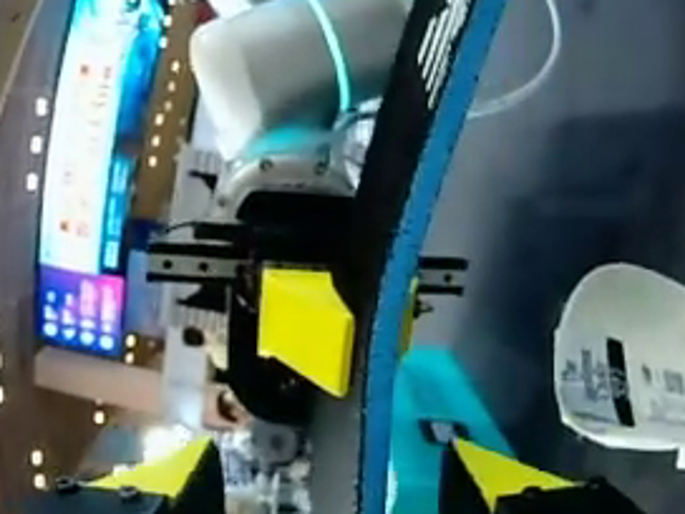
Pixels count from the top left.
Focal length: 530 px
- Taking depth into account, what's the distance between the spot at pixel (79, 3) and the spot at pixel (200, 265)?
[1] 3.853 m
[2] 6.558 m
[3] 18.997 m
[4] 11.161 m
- 2
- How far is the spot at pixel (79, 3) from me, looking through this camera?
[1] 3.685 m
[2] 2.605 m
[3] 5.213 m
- 3
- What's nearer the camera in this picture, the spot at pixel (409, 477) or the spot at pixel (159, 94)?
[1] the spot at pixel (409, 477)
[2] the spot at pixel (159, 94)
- 1
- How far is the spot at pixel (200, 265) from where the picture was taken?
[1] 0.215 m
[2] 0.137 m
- 1
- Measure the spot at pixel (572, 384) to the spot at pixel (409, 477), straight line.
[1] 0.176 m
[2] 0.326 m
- 2
